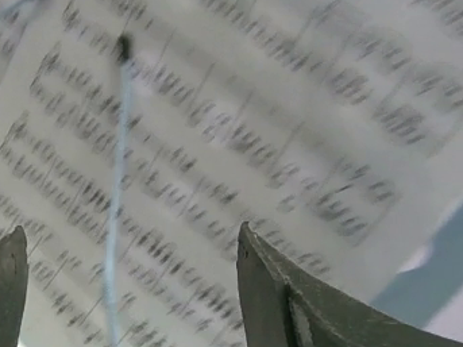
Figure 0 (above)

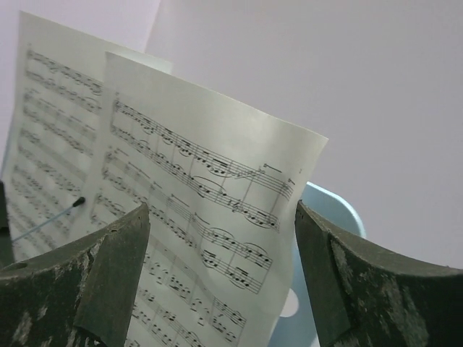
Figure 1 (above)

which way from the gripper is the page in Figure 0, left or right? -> right
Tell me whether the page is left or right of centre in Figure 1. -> left
